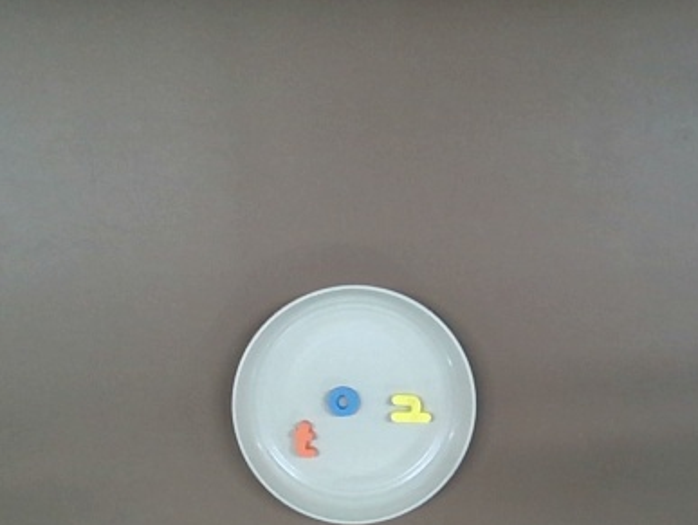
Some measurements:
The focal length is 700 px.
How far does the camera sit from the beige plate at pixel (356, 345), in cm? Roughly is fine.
Roughly 58 cm.
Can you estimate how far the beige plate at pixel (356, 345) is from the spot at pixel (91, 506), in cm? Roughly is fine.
Roughly 27 cm.
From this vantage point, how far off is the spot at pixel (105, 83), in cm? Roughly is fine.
Roughly 58 cm.
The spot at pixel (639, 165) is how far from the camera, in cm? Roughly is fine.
Roughly 58 cm.
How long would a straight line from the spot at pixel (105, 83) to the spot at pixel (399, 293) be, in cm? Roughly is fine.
Roughly 29 cm.
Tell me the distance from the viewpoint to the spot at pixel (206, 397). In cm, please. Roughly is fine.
Roughly 59 cm.
